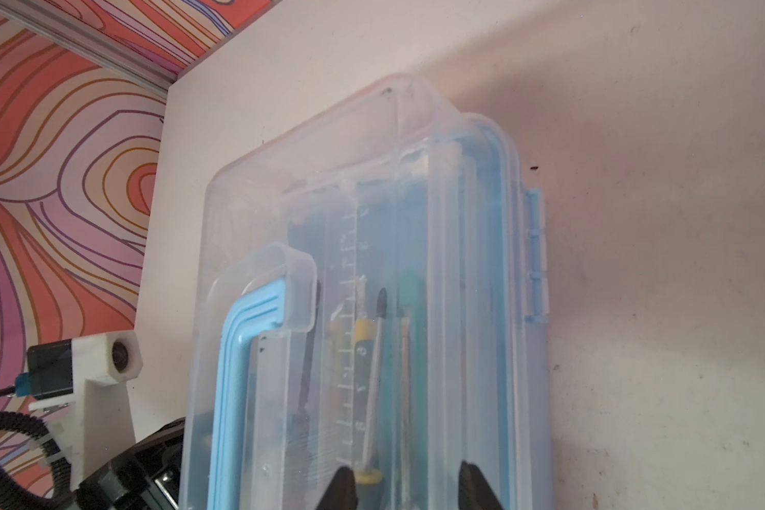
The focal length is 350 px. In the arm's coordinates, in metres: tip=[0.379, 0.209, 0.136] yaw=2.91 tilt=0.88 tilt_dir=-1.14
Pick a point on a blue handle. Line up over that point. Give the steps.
Blue handle: pixel (255, 316)
Going straight down, the gripper lands at: (408, 480)
Offset right in the image ≈ -0.070 m
Offset up in the image ≈ 0.048 m
Image right, in the arm's axes = (cos(yaw), sin(yaw)) = (cos(2.91), sin(2.91)) = (-0.973, 0.230)
Image up, in the arm's axes = (-sin(yaw), cos(yaw)) = (-0.230, -0.973)
Move = offset right × image right + offset up × image up = -0.070 × (-0.973, 0.230) + 0.048 × (-0.230, -0.973) = (0.057, -0.063) m
New position = tip + move = (0.379, 0.209) + (0.057, -0.063) = (0.436, 0.146) m
Length of the move = √(0.057² + (-0.063)²) = 0.085 m
Lined up to begin with (within 0.02 m)? 0.085 ≥ 0.02, so no
